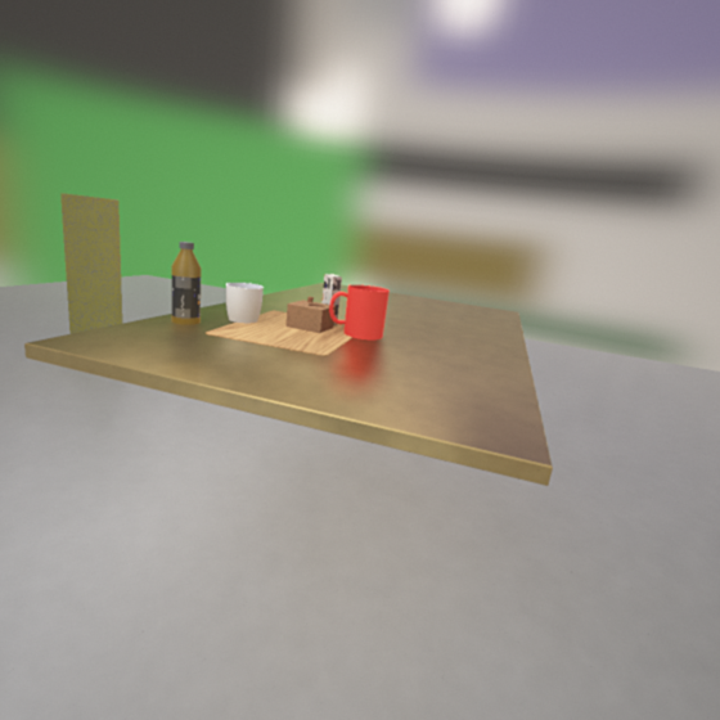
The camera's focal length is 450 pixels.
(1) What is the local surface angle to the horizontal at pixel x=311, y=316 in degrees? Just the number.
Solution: 90
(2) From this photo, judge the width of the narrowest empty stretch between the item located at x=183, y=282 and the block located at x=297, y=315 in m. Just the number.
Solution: 0.198
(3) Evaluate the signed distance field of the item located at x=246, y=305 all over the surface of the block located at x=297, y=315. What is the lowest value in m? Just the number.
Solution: 0.069
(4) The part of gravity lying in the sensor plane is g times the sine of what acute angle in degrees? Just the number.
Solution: 74
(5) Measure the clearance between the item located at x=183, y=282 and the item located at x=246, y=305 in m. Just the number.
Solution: 0.062
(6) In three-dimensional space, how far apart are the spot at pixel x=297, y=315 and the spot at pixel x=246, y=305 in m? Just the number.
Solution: 0.123
